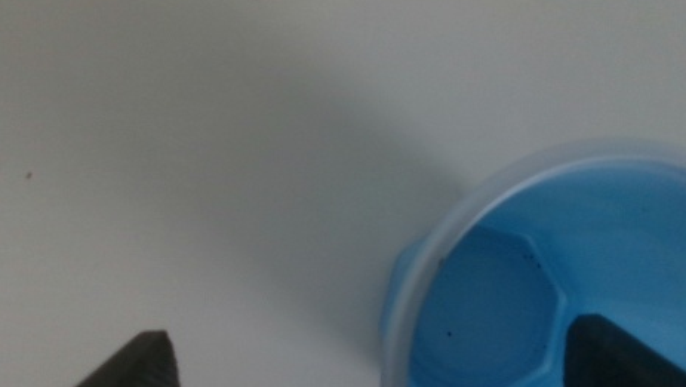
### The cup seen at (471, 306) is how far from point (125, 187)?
approx 9.5 cm

